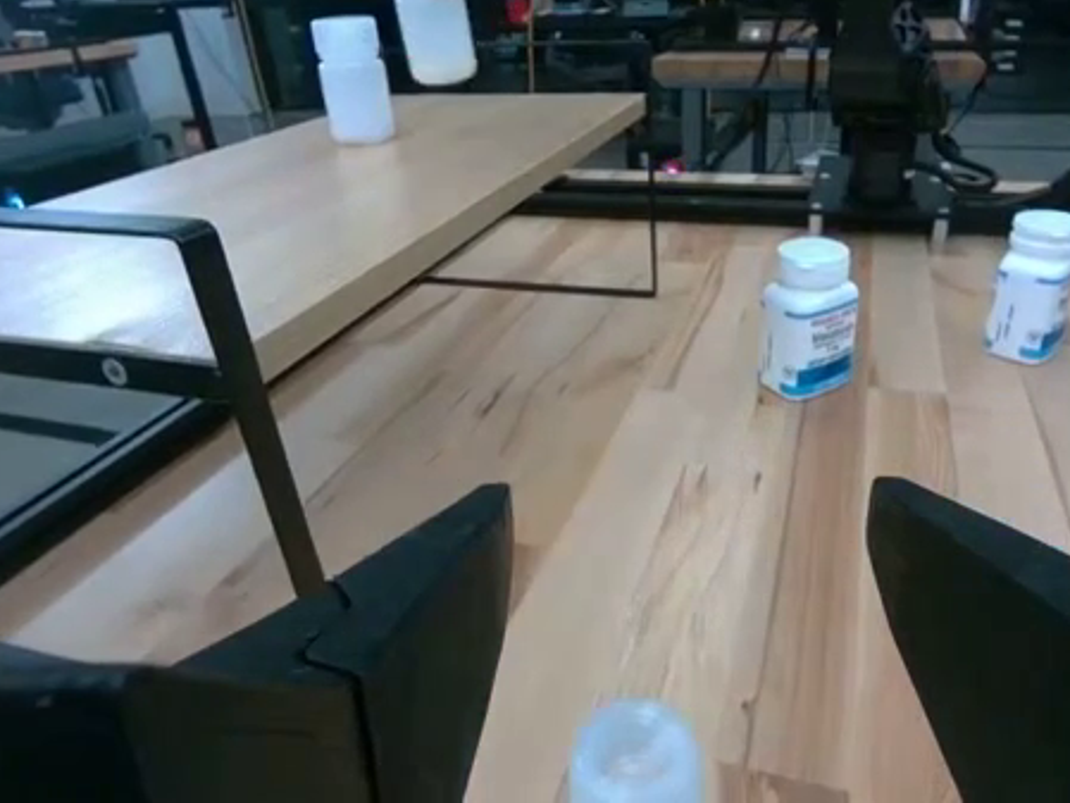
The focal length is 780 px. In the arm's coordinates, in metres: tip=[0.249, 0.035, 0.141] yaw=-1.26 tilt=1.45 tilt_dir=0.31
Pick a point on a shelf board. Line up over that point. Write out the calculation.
Shelf board: pixel (456, 146)
Spot straight below the gripper: below the image
Gap right in the image ≈ -0.095 m
Gap up in the image ≈ 0.320 m
Image right, in the arm's axes = (cos(yaw), sin(yaw)) = (cos(-1.26), sin(-1.26)) = (0.306, -0.952)
Image up, in the arm's axes = (-sin(yaw), cos(yaw)) = (0.952, 0.306)
Move = gap right × image right + gap up × image up = -0.095 × (0.306, -0.952) + 0.320 × (0.952, 0.306) = (0.276, 0.188) m
Target = tip + move = (0.249, 0.035) + (0.276, 0.188) = (0.525, 0.223) m
Distance to move = √(0.276² + 0.188²) = 0.334 m
Lined up to begin with (within 0.02 m)? 0.334 ≥ 0.02, so no
